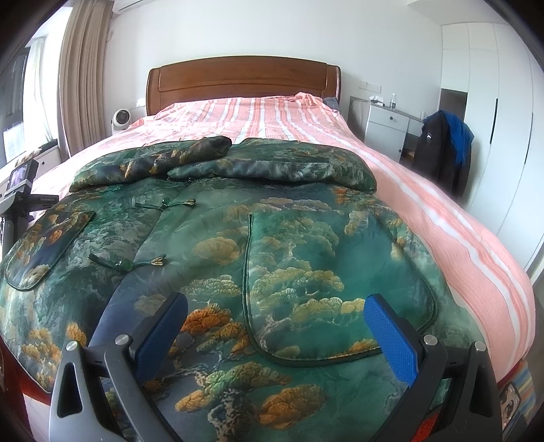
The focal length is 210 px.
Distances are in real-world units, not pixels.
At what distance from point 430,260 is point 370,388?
0.126 metres

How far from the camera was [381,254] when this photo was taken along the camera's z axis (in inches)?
6.08

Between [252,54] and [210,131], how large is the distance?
1316 millimetres

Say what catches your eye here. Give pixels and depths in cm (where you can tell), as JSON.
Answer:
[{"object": "white bedside cabinet", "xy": [388, 129], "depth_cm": 143.6}, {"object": "large patch pocket", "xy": [340, 289], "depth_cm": 12.9}, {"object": "bed", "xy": [442, 211], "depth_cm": 29.0}, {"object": "smaller pocket", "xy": [41, 252]}, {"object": "green jacket", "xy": [272, 258], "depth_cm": 14.8}, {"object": "dark coat", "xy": [442, 150], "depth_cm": 112.1}]

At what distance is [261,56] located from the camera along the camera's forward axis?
4.445 feet

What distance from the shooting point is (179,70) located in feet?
4.416

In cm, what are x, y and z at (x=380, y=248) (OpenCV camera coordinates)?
(8.8, 1.3, 16.0)

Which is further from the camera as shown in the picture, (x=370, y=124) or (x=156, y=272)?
(x=370, y=124)

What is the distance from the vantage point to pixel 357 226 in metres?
0.182

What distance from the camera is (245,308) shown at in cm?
11.8

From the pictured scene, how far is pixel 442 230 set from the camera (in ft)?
0.807

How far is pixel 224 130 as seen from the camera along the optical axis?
82.0 cm

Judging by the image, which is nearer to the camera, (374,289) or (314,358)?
(314,358)

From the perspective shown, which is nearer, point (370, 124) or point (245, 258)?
point (245, 258)

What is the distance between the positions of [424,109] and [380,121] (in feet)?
3.405

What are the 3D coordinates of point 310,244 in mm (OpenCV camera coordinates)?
(27, 9, 160)

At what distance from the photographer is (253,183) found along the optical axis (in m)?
0.281

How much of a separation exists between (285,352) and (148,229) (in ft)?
0.552
